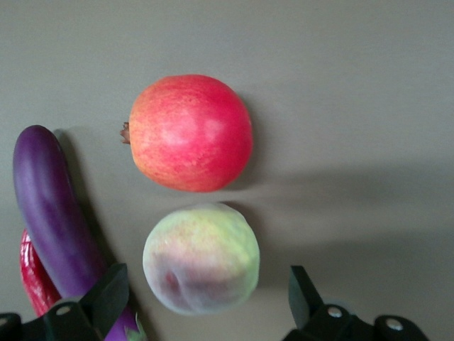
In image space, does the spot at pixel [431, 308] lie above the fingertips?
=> No.
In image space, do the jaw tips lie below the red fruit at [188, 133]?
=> Yes.
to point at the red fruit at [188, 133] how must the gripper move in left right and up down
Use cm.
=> Left: 1.1 centimetres / up: 8.2 centimetres.
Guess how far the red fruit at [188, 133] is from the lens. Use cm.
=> About 14.7 centimetres.
